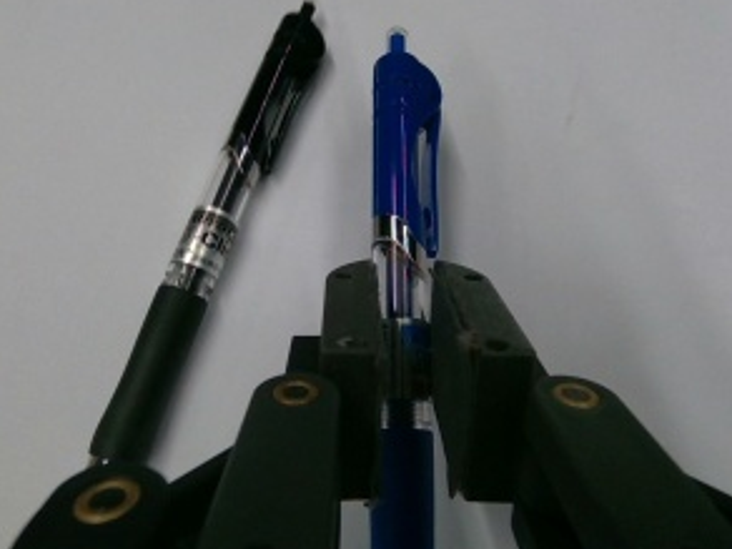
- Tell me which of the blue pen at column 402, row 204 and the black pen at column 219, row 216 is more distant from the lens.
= black pen
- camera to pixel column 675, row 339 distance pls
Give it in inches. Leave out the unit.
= 5.0
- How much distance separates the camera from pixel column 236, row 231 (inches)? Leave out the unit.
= 5.4
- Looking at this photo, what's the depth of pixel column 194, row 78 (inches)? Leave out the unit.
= 6.2
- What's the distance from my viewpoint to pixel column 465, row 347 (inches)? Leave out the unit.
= 3.0
